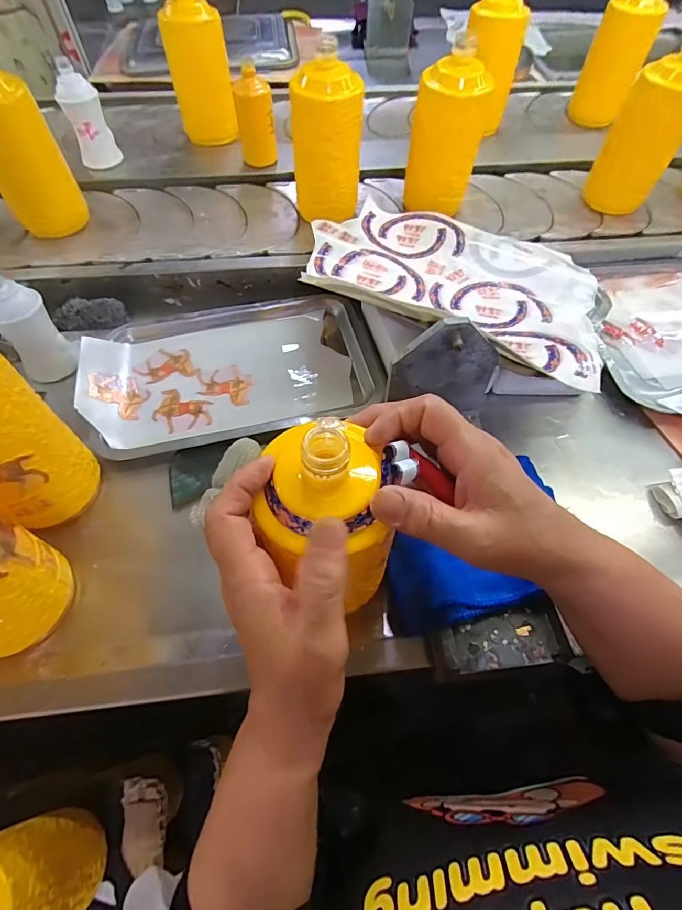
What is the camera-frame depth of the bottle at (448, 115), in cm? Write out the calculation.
Edge pixels: (467, 36), (431, 211)
Real size parallel to the image plane ~ 23.8 cm
Size in the image = sqrt((467 - 431)**2 + (211 - 36)**2) = 179 px
Focal length ~ 420 px
Distance = focal length * real size / size in the image = 420 * 23.8 / 179 = 55.8 cm
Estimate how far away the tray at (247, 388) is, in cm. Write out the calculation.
Edge pixels: (74, 406), (374, 346)
Real size parallel to the image plane ~ 35.2 cm
Size in the image = sqrt((374 - 74)**2 + (406 - 346)**2) = 306 px
Distance = focal length * real size / size in the image = 420 * 35.2 / 306 = 48.3 cm
